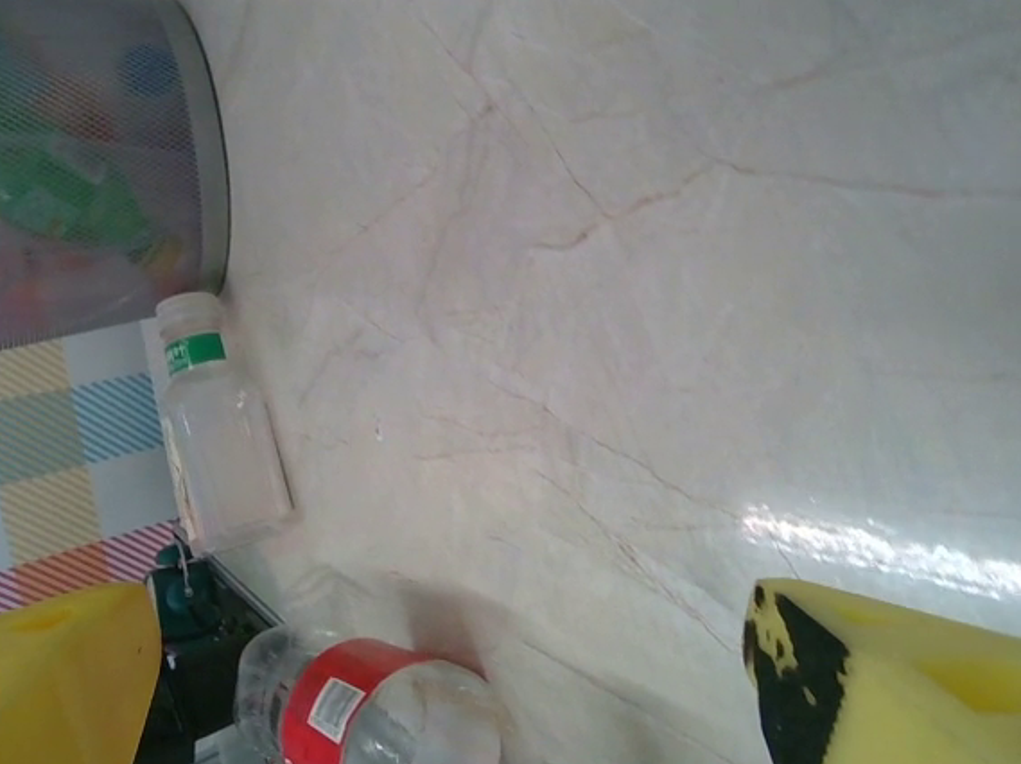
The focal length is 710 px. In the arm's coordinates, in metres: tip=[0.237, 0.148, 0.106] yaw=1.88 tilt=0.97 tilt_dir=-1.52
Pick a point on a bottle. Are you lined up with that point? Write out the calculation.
Bottle: at (225, 465)
Where the gripper would land if lowered vertically: (830, 448)
Offset right in the picture ≈ -0.326 m
Offset up in the picture ≈ -0.108 m
Picture right, in the arm's axes = (cos(yaw), sin(yaw)) = (cos(1.88), sin(1.88)) = (-0.304, 0.953)
Picture up, in the arm's axes = (-sin(yaw), cos(yaw)) = (-0.953, -0.304)
Move = offset right × picture right + offset up × picture up = -0.326 × (-0.304, 0.953) + (-0.108) × (-0.953, -0.304) = (0.202, -0.278) m
Target = tip + move = (0.237, 0.148) + (0.202, -0.278) = (0.439, -0.130) m
Distance to move = √(0.202² + (-0.278)²) = 0.344 m
Lined up (within 0.02 m)? 0.344 ≥ 0.02, so no
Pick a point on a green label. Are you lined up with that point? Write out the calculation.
Green label: at (192, 350)
Where the gripper would land if lowered vertically: (830, 448)
Offset right in the picture ≈ -0.368 m
Offset up in the picture ≈ -0.046 m, after correcting for the viewing angle (in raw pixels, the point is above the landing spot)
Picture right, in the arm's axes = (cos(yaw), sin(yaw)) = (cos(1.88), sin(1.88)) = (-0.304, 0.953)
Picture up, in the arm's axes = (-sin(yaw), cos(yaw)) = (-0.953, -0.304)
Move = offset right × picture right + offset up × picture up = -0.368 × (-0.304, 0.953) + (-0.046) × (-0.953, -0.304) = (0.156, -0.337) m
Target = tip + move = (0.237, 0.148) + (0.156, -0.337) = (0.393, -0.189) m
Distance to move = √(0.156² + (-0.337)²) = 0.371 m
Lined up (within 0.02 m)? 0.371 ≥ 0.02, so no
